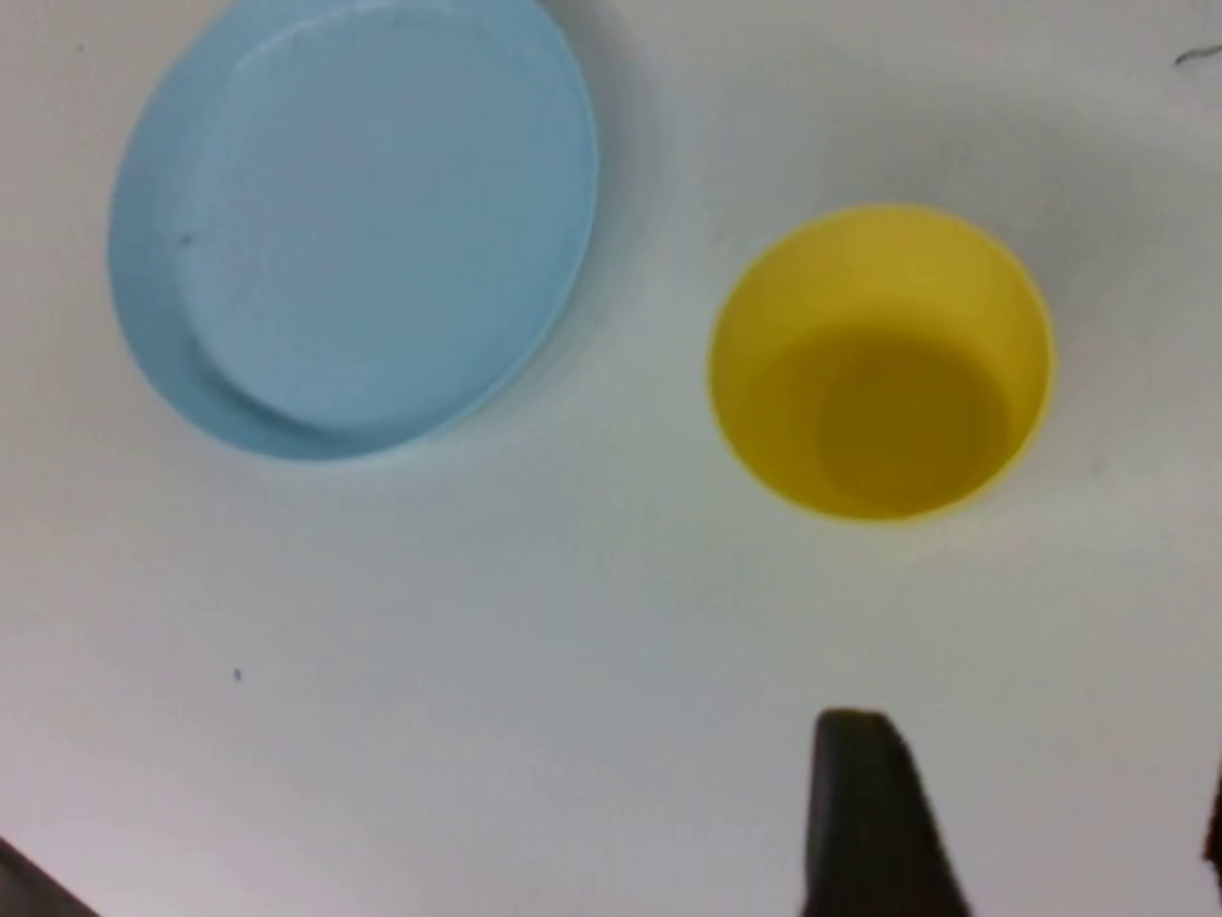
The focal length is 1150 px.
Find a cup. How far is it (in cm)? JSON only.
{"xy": [879, 365], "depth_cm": 35.4}
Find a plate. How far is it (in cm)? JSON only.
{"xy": [354, 222], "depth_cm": 42.2}
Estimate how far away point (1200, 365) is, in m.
0.34
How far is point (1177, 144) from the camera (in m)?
0.35
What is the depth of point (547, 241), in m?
0.40
